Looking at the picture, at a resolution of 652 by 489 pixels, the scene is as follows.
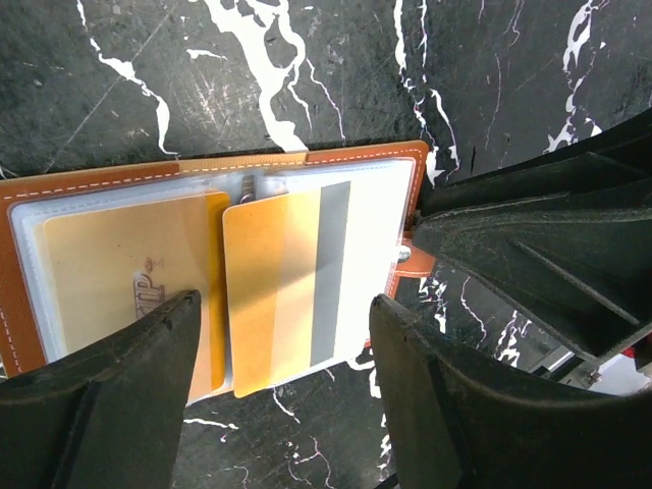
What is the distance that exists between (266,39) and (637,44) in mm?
210

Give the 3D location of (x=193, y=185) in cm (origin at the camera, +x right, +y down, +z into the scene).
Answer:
(-4.1, -1.8, 13.3)

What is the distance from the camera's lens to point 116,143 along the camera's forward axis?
0.119 m

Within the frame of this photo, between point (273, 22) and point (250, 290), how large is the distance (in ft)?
0.286

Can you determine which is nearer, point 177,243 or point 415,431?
point 415,431

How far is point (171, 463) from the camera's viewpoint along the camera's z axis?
11.3 cm

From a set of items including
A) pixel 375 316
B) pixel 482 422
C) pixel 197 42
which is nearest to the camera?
pixel 482 422

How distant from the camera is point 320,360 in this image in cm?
19.7

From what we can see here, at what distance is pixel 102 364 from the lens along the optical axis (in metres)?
0.082

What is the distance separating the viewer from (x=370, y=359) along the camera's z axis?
0.240 meters

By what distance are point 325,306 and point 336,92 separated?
0.084 m

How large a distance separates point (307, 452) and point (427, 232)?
0.500ft

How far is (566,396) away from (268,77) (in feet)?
0.375

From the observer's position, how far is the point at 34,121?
0.106 metres

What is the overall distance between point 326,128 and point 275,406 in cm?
13.7

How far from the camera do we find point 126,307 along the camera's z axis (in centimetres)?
13.5

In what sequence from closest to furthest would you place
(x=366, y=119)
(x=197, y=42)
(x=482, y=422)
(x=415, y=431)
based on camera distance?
(x=482, y=422) → (x=415, y=431) → (x=197, y=42) → (x=366, y=119)

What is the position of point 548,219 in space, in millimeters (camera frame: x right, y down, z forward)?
(73, -8, 151)

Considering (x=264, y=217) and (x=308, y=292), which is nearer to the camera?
(x=264, y=217)

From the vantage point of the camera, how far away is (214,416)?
193 mm

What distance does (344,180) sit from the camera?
16.1 centimetres

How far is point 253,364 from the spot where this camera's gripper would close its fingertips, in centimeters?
4.0

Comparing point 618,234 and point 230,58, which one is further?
point 618,234

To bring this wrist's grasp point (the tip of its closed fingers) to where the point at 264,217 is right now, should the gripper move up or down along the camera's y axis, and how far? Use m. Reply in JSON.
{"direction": "up", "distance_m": 0.028}

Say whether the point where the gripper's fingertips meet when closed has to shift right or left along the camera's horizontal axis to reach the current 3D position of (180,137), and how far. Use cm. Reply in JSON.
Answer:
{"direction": "left", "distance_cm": 2.8}

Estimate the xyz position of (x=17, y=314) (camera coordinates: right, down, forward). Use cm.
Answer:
(-8.8, 2.0, 11.8)

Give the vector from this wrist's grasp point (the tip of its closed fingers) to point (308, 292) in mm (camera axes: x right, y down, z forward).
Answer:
(8, 0, 25)
